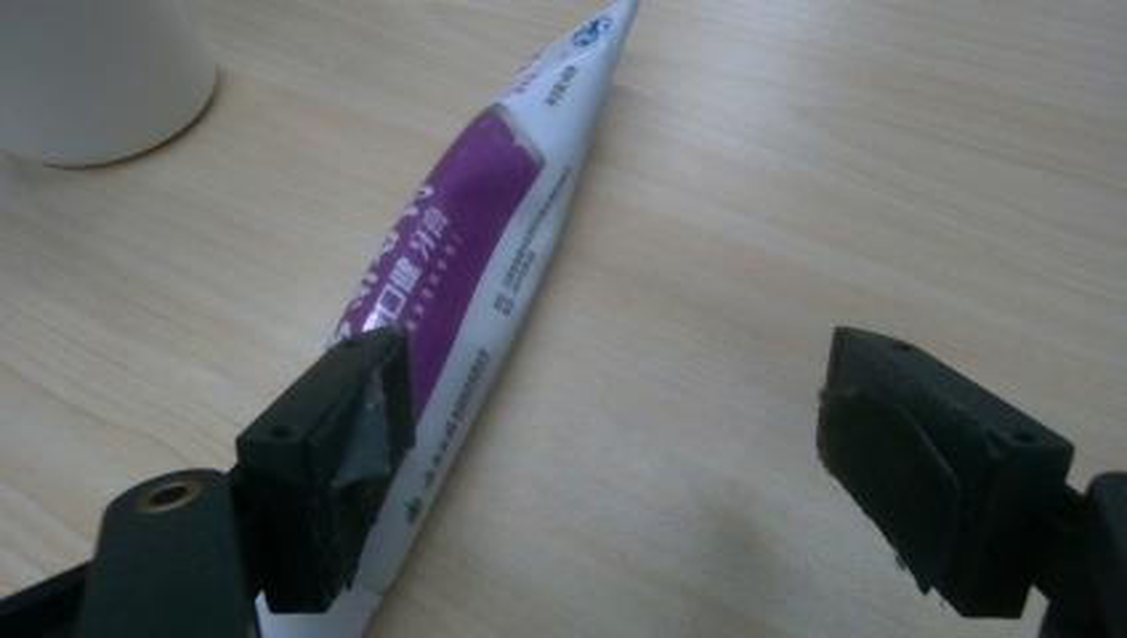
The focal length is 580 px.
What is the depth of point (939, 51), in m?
0.207
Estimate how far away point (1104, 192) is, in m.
0.171
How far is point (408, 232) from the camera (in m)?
0.127
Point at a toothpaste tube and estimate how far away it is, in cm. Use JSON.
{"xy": [453, 277], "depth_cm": 12.7}
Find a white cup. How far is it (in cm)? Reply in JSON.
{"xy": [107, 62], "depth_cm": 15.9}
